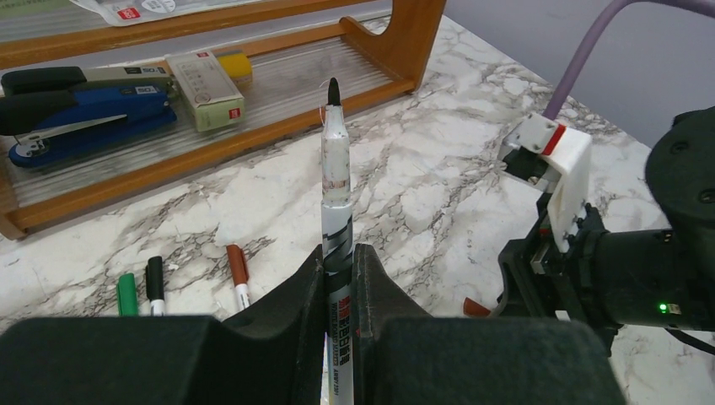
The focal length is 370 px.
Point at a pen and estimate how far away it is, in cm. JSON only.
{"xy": [155, 265], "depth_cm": 31.2}
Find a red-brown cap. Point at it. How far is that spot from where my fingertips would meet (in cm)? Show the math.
Where the fingertips would meet: pixel (342, 252), depth ≈ 14.9 cm
Red-brown cap: pixel (237, 257), depth ≈ 32.8 cm
Forward = object depth − fingertip depth = 32.8 − 14.9 = 17.9 cm
Right of the fingertips ≈ -10.4 cm
Down from the fingertips ≈ 2.7 cm
Straight-line distance = √(forward² + right² + down²) = √(17.9² + (-10.4)² + 2.7²) = 20.9 cm
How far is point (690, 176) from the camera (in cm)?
13.9
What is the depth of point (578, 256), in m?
0.218
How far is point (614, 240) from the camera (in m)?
0.218
